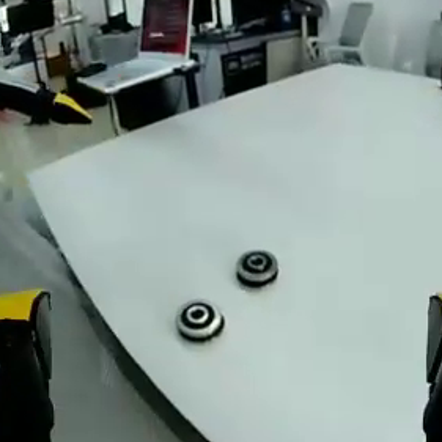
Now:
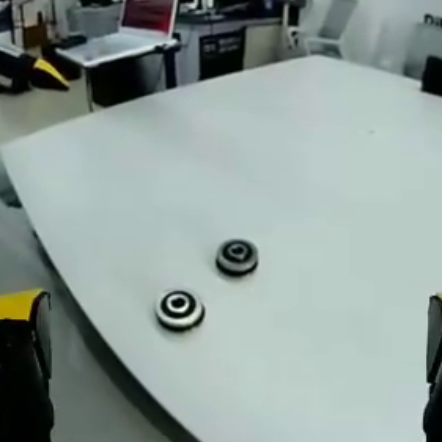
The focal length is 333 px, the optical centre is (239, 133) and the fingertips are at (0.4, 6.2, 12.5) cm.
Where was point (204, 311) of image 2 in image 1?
[224, 322]
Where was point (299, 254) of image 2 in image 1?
[318, 262]
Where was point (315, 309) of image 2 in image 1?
[333, 315]
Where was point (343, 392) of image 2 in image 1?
[358, 397]
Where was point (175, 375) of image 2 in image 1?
[194, 383]
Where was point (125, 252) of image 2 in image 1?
[148, 269]
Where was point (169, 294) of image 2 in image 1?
[188, 307]
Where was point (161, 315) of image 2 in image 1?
[181, 326]
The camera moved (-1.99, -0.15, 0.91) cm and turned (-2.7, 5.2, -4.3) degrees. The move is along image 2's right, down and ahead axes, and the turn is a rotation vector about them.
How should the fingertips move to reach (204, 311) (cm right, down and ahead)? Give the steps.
Match in image 1: (224, 322)
Lens distortion: significant, but it mostly cancels in the depth
With the camera's turn undone = (224, 322) rotated by (2.7, -5.2, 4.3) degrees = (181, 301)
Parallax in x = 181 - 204 = -23 px
Pixels from centre = 181 - 239 = -58 px
Depth = (focal length × move right - pixels from centre × move ahead) / parallax = (333 × (-1.99) - (-58) × 0.91) / (-23) = (-662.67 - (-52.78)) / (-23) = -609.89 / (-23) = 26.5 cm
Right of the camera ≈ -3.1 cm
Down from the camera ≈ 15.9 cm
From the fingertips = (right, down, depth) - fingertips = (-3.1, 15.9, 26.5) - (0.4, 6.2, 12.5) = (-3.5, 9.7, 14.0) cm
Between the fingers? no
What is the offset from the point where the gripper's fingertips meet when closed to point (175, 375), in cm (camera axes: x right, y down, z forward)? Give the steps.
Match in image 1: (194, 383)
Lens distortion: significant, but it mostly cancels in the depth
With the camera's turn undone = (194, 383) rotated by (2.7, -5.2, 4.3) degrees = (147, 359)
Parallax in x = 147 - 175 = -28 px
Pixels from centre = 147 - 239 = -92 px
Depth = (focal length × move right - pixels from centre × move ahead) / parallax = (333 × (-1.99) - (-92) × 0.91) / (-28) = (-662.67 - (-83.72)) / (-28) = -578.95 / (-28) = 20.7 cm
Right of the camera ≈ -5.0 cm
Down from the camera ≈ 18.9 cm
From the fingertips = (right, down, depth) - fingertips = (-5.0, 18.9, 20.7) - (0.4, 6.2, 12.5) = (-5.4, 12.7, 8.2) cm
Between the fingers? no
